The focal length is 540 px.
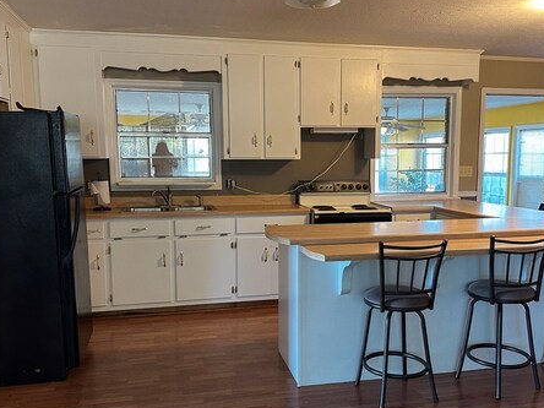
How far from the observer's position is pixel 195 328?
13.7 feet

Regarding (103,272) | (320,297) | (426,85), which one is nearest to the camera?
(320,297)

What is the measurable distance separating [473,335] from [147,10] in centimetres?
301

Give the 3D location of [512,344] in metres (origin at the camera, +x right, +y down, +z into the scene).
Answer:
(1.51, 0.88, 3.28)

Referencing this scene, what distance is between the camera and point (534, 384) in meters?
3.02

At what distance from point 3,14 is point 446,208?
11.6 ft

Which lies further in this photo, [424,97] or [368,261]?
[424,97]

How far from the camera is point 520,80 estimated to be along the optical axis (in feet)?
17.8

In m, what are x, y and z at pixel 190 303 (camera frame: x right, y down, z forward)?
(-0.68, 0.84, 4.57)

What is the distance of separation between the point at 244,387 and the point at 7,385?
4.47 ft

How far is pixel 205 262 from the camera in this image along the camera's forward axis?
4.54 m

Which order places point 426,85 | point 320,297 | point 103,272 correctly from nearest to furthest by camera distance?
point 320,297 < point 103,272 < point 426,85

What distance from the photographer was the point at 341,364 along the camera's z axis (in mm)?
3084

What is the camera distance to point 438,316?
125 inches

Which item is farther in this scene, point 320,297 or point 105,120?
point 105,120

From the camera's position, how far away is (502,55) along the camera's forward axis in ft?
17.5

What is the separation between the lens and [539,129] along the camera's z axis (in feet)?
27.2

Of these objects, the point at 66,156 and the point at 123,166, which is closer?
the point at 66,156

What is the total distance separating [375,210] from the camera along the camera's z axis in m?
4.67

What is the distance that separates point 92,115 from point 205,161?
1051mm

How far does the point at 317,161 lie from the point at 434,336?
2.41 m

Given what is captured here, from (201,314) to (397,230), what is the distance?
2.10m

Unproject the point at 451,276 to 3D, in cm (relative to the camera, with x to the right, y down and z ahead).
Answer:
(107, 43, 315)
